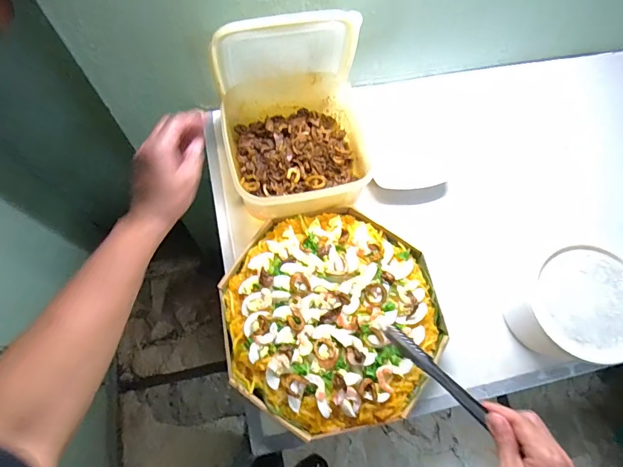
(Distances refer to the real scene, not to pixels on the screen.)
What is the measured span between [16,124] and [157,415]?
2.847ft

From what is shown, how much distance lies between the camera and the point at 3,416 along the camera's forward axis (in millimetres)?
269

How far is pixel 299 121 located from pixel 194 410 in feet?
3.22

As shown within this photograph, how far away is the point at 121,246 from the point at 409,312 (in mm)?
373

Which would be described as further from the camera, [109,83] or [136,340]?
[136,340]

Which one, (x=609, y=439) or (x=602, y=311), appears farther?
(x=609, y=439)

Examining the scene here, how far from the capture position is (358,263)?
562 millimetres

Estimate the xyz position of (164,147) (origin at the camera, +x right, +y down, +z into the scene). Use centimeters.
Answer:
(-15.0, -8.8, 40.1)

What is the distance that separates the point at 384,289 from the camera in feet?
1.81

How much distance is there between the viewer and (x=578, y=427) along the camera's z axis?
3.787 feet

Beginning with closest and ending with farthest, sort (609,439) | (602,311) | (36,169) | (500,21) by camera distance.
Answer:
(602,311) → (500,21) → (36,169) → (609,439)

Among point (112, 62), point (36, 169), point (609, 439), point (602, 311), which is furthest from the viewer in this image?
point (609, 439)

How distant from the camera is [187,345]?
1248 mm

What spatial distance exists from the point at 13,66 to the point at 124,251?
0.64m

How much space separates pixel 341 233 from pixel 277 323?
0.16 meters

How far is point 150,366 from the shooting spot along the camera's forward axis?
1213mm

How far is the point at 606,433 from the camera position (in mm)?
1167

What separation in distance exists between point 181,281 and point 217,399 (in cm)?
39.4

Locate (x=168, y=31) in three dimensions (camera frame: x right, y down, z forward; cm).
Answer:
(-20.9, -29.5, 57.7)

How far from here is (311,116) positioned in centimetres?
68.8

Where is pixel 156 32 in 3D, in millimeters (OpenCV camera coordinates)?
(-225, -291, 573)

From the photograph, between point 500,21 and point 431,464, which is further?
point 431,464

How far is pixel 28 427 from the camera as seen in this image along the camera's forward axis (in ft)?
0.91
